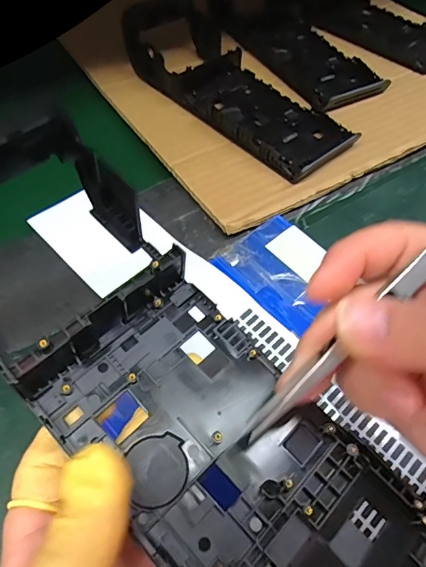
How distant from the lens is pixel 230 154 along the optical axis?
13.67 inches

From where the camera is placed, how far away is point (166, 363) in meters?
0.17

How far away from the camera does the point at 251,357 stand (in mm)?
174

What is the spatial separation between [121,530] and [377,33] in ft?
1.68

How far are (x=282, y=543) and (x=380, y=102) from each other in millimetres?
366

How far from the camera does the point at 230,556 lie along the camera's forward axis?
5.50 inches

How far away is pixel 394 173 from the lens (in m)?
0.35

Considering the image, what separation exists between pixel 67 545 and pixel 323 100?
0.37 meters

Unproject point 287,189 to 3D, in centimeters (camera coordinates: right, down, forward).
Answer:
(5.5, -7.0, 32.7)

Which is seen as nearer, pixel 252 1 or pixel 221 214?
pixel 221 214

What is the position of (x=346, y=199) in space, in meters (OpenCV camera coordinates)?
(0.103, -0.065, 0.340)

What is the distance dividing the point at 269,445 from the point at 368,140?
286mm

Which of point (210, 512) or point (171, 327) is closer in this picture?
point (210, 512)

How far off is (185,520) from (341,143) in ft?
0.98

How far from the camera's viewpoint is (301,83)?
400 mm

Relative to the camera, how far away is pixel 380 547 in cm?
14.4

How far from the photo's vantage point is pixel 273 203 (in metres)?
0.32

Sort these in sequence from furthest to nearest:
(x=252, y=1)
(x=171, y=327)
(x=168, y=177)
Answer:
1. (x=252, y=1)
2. (x=168, y=177)
3. (x=171, y=327)

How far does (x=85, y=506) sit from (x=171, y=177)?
0.27 m

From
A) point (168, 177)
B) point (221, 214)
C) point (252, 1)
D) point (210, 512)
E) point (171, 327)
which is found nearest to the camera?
point (210, 512)

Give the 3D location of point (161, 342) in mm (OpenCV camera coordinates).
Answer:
(-20, 23, 172)

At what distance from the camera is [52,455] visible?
15.3 cm

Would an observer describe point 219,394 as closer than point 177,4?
Yes
